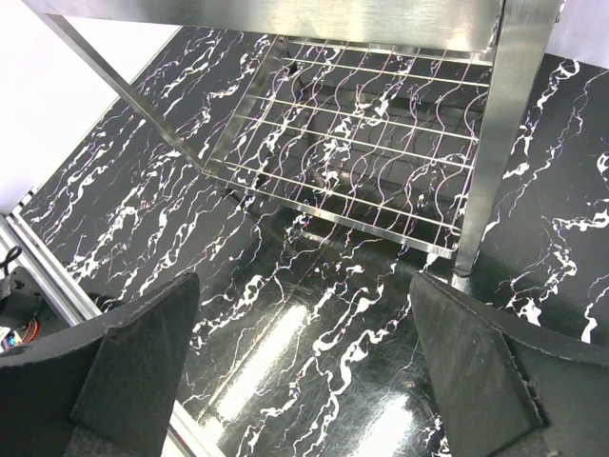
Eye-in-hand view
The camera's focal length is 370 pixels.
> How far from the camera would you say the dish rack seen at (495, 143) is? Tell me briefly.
Somewhere near 8.8 in.
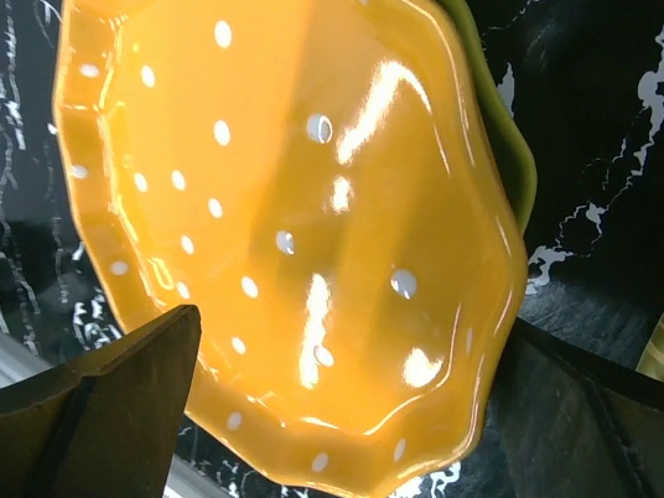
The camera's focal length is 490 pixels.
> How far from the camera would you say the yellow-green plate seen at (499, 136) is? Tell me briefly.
Somewhere near 4.7 in.
